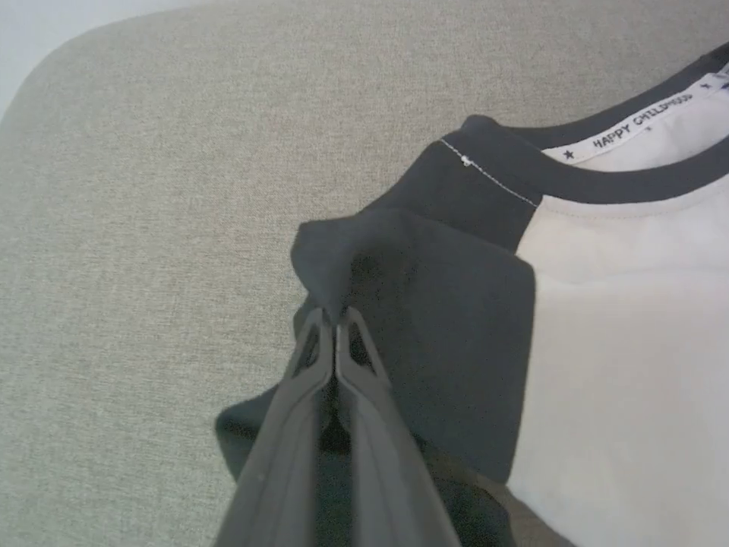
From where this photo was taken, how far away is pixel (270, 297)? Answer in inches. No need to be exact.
About 7 inches
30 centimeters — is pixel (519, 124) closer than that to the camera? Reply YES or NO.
YES
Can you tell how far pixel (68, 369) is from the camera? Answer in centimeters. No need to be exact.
About 18 centimeters
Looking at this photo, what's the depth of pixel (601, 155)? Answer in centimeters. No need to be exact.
About 19 centimeters
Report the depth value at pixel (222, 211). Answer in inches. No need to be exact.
About 8 inches
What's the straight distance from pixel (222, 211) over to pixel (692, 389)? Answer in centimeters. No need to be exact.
About 23 centimeters
